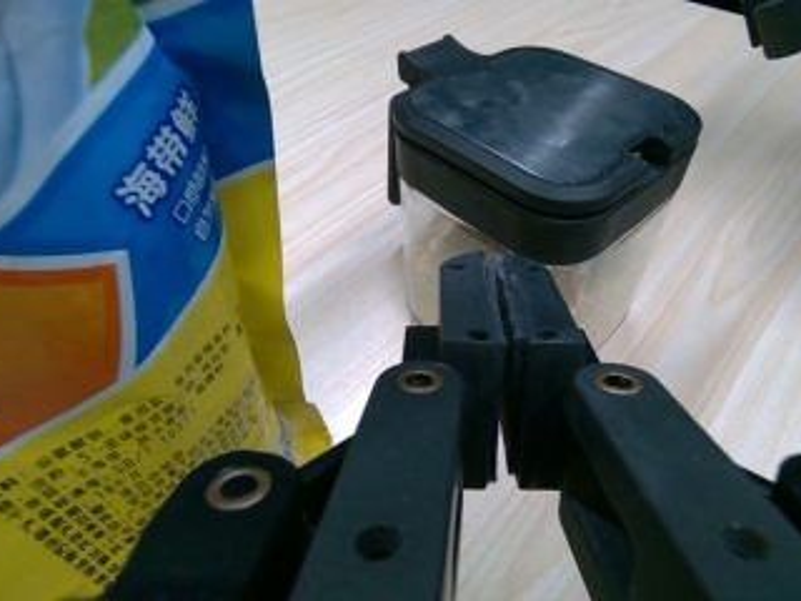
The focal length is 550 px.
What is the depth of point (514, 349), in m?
0.084
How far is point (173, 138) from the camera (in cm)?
7.3
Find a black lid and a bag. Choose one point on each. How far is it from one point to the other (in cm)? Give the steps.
Black lid: at (536, 118), depth ≈ 15.1 cm
Bag: at (83, 286), depth ≈ 6.7 cm
Gap across the image ≈ 8.5 cm
Depth gap = 15.1 − 6.7 = 8.4 cm
Distance = √(gap across the image² + depth gap²) = √(8.5² + 8.4²) = 12.0 cm
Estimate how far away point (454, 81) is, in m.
0.165
